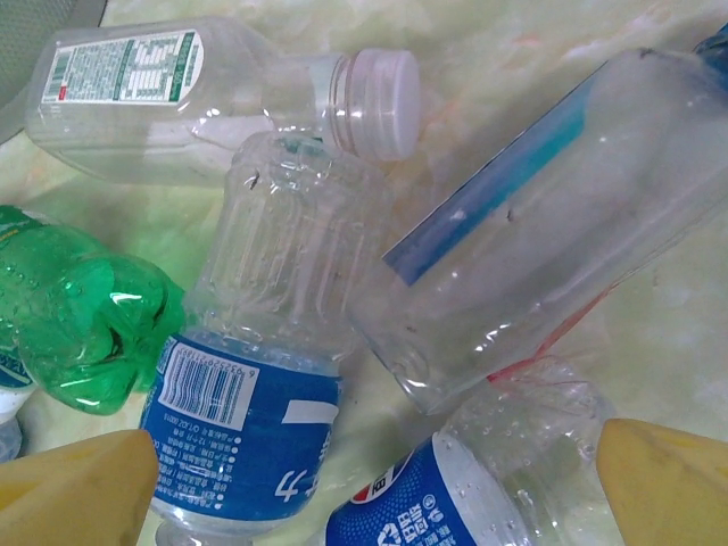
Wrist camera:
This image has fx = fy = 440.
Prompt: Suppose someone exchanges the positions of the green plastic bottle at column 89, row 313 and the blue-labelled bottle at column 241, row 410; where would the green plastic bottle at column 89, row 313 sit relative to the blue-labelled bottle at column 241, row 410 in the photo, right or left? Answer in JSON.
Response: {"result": "right"}

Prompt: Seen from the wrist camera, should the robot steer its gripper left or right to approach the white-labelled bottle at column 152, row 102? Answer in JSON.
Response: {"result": "left"}

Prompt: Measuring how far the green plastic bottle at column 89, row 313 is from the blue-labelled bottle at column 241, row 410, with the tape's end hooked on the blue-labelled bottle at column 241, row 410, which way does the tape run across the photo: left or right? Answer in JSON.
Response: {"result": "left"}

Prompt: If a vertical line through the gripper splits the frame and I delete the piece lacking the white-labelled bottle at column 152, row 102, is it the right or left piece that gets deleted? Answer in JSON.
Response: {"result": "right"}

